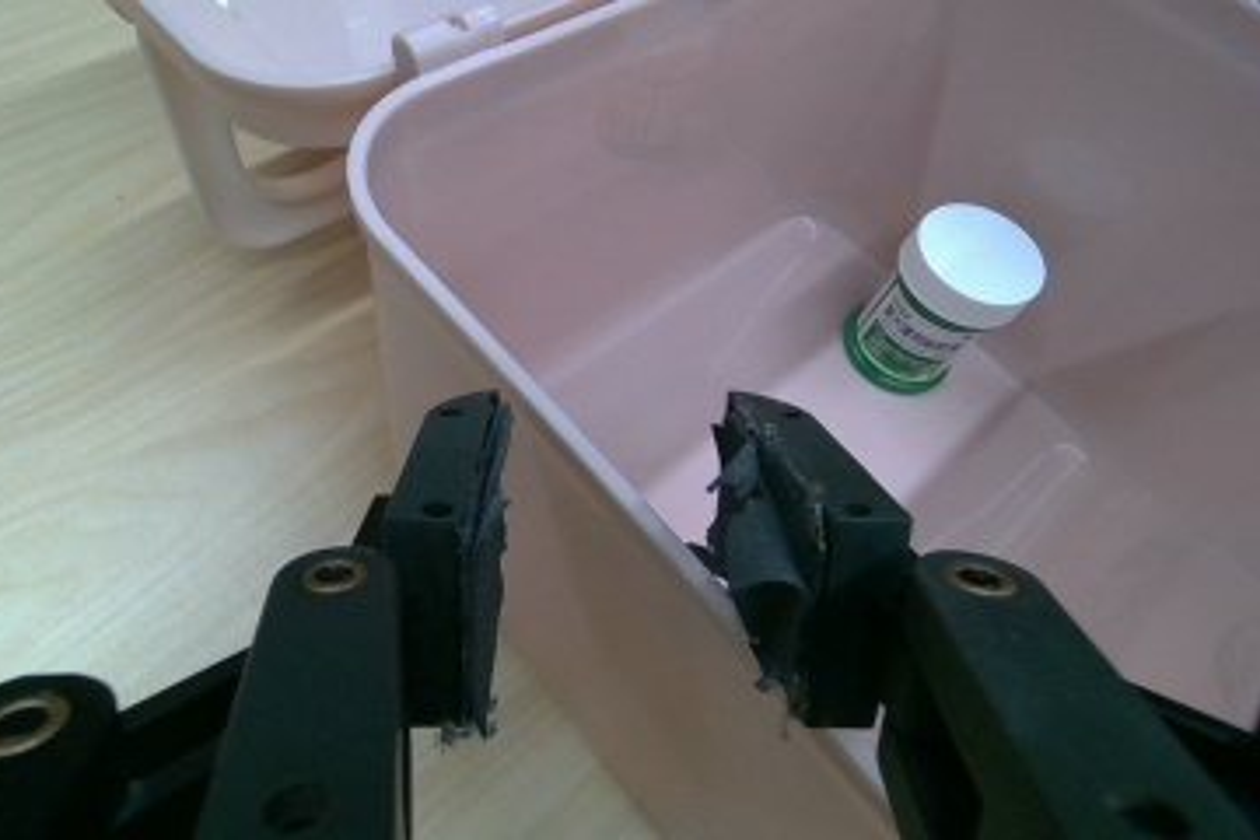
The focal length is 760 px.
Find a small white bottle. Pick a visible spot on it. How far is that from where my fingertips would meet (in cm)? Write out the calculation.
Where the fingertips would meet: at (613, 470), depth ≈ 11.4 cm
Small white bottle: at (967, 278), depth ≈ 22.5 cm
Forward = object depth - fingertip depth = 22.5 - 11.4 = 11.1 cm
Right of the fingertips ≈ 11.5 cm
Down from the fingertips ≈ -5.0 cm
Distance = √(forward² + right² + down²) = √(11.1² + 11.5² + (-5.0)²) = 16.7 cm
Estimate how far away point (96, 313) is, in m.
0.246
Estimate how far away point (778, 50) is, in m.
0.204
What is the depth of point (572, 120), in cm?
16.7
